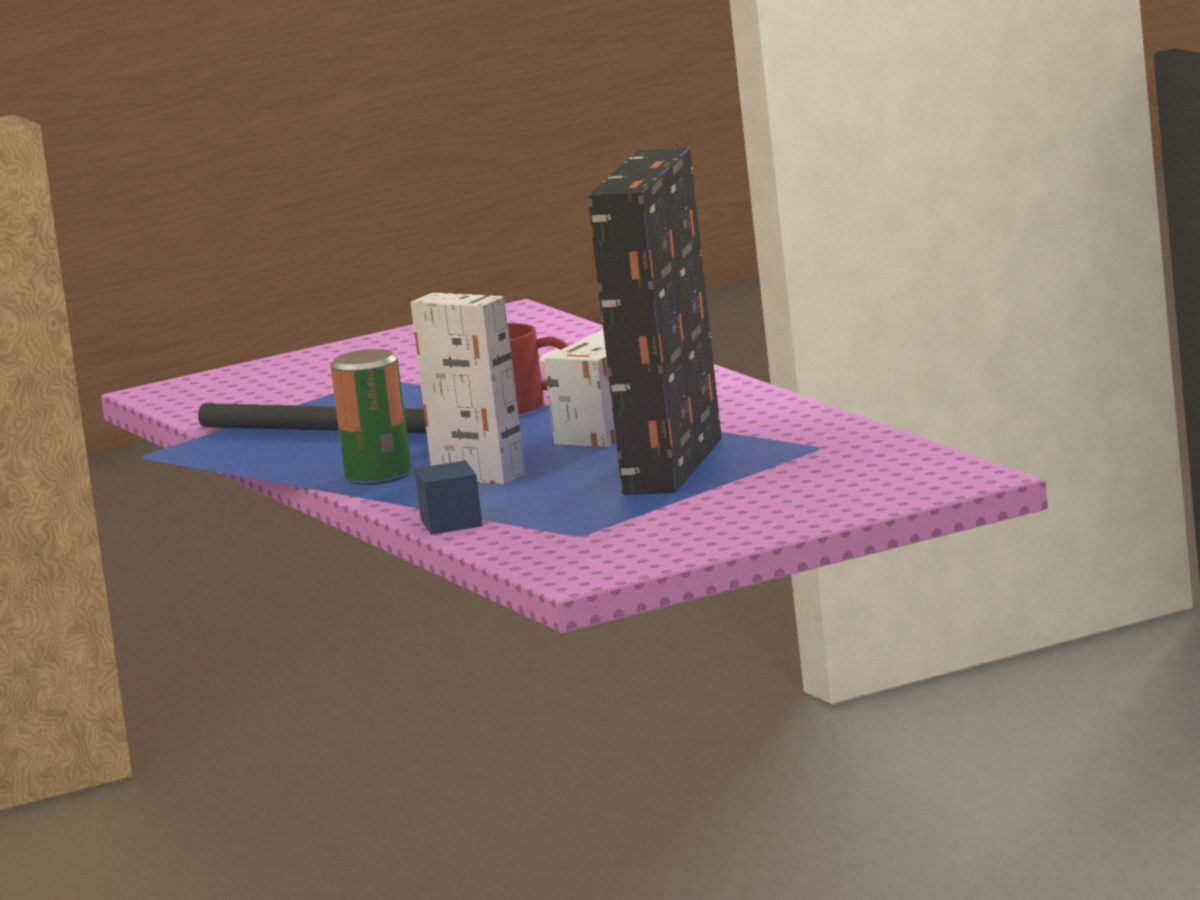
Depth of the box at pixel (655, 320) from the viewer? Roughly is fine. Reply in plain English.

Estimated at 5.1 meters.

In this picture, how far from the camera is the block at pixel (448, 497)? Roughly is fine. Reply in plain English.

About 5.1 meters.

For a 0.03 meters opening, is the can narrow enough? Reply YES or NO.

NO

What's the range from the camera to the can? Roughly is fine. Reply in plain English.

About 5.3 meters from the camera.

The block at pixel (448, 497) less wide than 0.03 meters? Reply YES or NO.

NO

